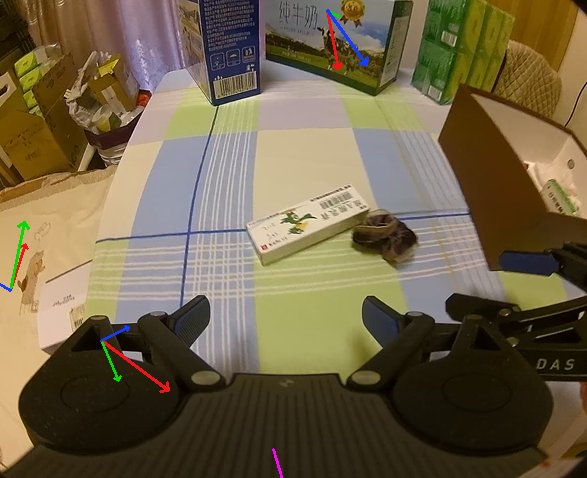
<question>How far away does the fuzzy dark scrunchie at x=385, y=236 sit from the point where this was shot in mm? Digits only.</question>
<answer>253</answer>
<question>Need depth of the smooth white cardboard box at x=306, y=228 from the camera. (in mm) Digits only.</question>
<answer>266</answer>
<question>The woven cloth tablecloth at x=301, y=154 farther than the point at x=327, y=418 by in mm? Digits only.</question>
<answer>313</answer>
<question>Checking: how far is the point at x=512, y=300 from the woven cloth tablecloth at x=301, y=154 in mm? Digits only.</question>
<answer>342</answer>
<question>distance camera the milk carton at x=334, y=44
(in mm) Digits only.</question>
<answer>423</answer>
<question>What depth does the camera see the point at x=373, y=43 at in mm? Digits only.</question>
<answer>378</answer>
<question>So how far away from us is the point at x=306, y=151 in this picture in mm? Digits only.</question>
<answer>365</answer>
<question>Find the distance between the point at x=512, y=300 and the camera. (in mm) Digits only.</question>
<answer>246</answer>
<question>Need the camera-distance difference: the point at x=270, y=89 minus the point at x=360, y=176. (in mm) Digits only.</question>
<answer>117</answer>
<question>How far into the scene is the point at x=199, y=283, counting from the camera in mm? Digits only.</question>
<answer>259</answer>
